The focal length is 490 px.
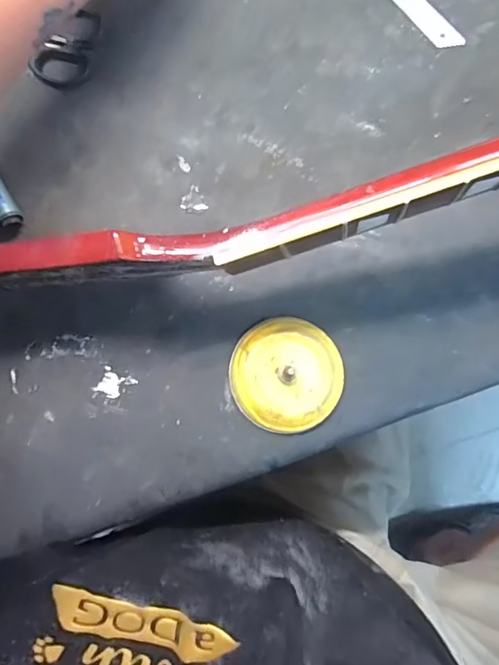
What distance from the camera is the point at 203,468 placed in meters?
0.320

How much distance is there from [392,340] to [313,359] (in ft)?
0.185

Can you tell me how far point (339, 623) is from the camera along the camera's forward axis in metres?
0.312

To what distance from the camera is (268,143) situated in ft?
1.120

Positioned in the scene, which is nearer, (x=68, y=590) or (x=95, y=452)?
(x=68, y=590)

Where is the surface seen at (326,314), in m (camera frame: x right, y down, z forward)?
(0.051, -0.012, 0.325)

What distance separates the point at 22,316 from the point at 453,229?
30.0 centimetres

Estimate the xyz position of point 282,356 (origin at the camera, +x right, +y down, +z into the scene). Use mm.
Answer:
(21, 15, 313)

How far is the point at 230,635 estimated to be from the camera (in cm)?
26.1

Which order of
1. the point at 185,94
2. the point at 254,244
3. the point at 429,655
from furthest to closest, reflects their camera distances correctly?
1. the point at 185,94
2. the point at 429,655
3. the point at 254,244

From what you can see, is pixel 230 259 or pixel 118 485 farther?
pixel 118 485

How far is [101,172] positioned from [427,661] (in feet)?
1.225

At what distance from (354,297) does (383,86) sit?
159mm

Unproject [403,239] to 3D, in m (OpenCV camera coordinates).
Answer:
(0.106, -0.065, 0.331)

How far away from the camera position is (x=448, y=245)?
32.7 centimetres

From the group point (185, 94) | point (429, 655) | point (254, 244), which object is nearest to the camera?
point (254, 244)

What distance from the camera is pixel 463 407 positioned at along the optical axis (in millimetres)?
1055

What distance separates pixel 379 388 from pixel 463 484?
849 mm

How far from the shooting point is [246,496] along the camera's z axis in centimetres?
43.2

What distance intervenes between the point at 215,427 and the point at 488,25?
35.1 centimetres

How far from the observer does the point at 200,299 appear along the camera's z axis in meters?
0.330

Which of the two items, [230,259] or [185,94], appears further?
[185,94]

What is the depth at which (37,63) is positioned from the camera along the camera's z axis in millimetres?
345
